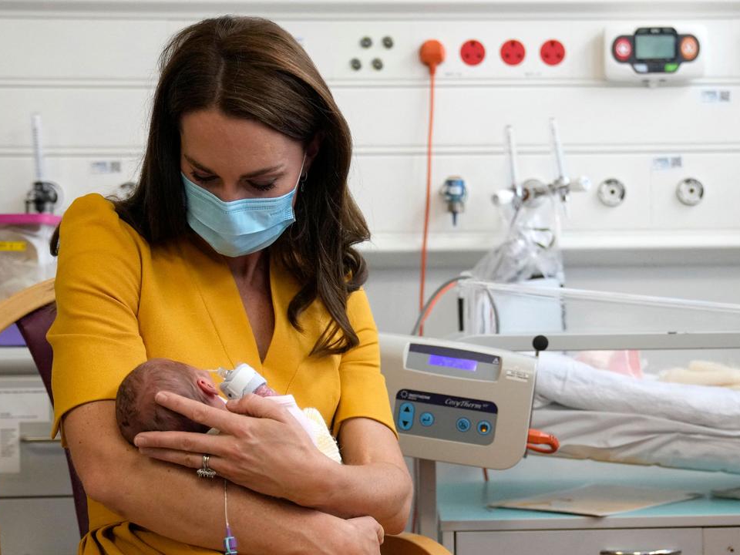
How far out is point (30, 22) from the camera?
8.25ft

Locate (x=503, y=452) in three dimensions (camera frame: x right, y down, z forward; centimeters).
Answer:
(25, 33, 162)

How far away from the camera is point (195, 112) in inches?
49.9

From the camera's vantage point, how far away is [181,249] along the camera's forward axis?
140 centimetres

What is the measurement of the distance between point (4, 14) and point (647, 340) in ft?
6.48

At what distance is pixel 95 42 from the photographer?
99.2 inches

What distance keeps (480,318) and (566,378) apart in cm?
27

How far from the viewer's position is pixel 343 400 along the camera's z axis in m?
1.46

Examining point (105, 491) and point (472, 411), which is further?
point (472, 411)

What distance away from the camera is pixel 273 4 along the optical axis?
2505mm

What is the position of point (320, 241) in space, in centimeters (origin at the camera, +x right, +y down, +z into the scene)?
(-9, -6, 152)

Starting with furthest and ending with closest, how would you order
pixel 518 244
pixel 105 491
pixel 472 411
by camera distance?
pixel 518 244 > pixel 472 411 > pixel 105 491

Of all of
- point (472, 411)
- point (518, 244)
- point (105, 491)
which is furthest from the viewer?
point (518, 244)

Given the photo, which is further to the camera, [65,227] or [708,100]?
[708,100]

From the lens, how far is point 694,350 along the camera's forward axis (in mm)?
1767

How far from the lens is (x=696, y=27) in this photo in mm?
2517

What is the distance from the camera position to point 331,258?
152 centimetres

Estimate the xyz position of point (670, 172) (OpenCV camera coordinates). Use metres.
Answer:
(0.89, -0.31, 2.54)

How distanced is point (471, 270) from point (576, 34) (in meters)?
0.77

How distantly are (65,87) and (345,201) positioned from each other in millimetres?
1349

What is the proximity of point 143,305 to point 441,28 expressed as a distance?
1.55 m

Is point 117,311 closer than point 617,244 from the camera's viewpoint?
Yes

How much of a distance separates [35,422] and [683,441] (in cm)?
143
